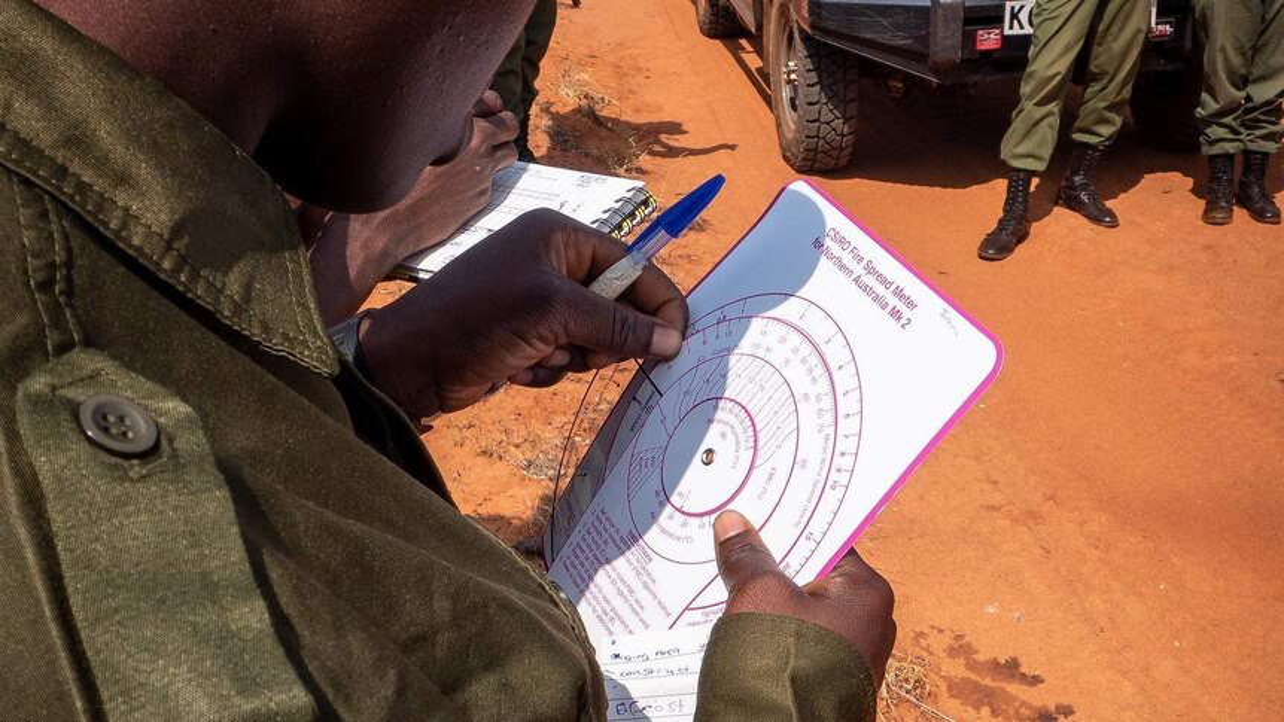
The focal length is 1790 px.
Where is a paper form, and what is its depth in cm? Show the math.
Position in the image: (764, 419)
Edge pixels: (577, 606), (916, 276)
Apparent size = √((916 − 577)² + (606 − 276)²) = 473 px
Real size ≈ 22.5 cm
Depth = focal length × real size ÷ apparent size = 1790 × 22.5 ÷ 473 = 85.1 cm
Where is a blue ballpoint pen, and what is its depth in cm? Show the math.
Position in the image: (656, 238)
Edge pixels: (598, 294), (721, 176)
Apparent size = √((721 − 598)² + (294 − 176)²) = 170 px
Real size ≈ 8.4 cm
Depth = focal length × real size ÷ apparent size = 1790 × 8.4 ÷ 170 = 88.4 cm
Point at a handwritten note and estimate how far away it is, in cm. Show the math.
Position in the image: (526, 198)
Edge pixels: (398, 270), (642, 183)
Apparent size = √((642 − 398)² + (270 − 183)²) = 259 px
Real size ≈ 17.8 cm
Depth = focal length × real size ÷ apparent size = 1790 × 17.8 ÷ 259 = 123.0 cm
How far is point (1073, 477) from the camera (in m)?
1.59
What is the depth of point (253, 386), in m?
0.61
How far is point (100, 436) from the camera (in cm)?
56.2
